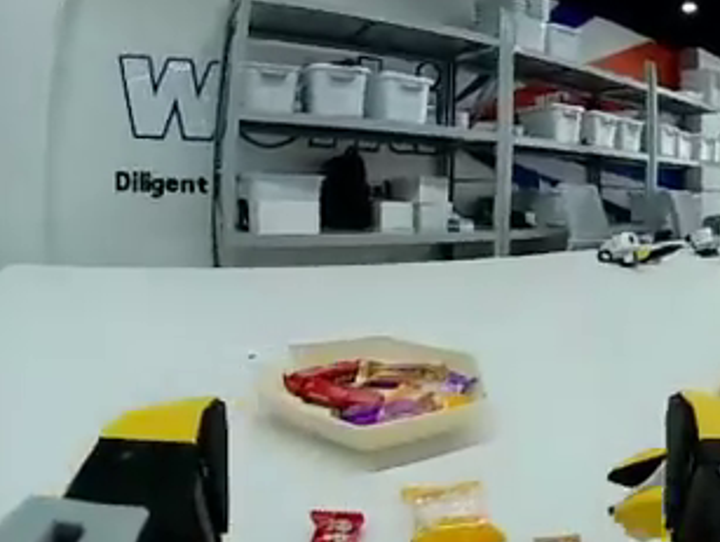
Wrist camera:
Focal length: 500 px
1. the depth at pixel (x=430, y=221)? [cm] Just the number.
277
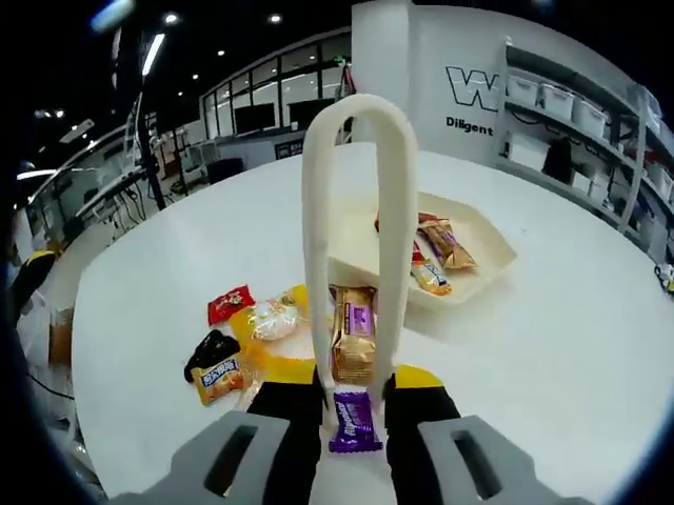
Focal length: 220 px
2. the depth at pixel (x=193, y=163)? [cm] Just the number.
349
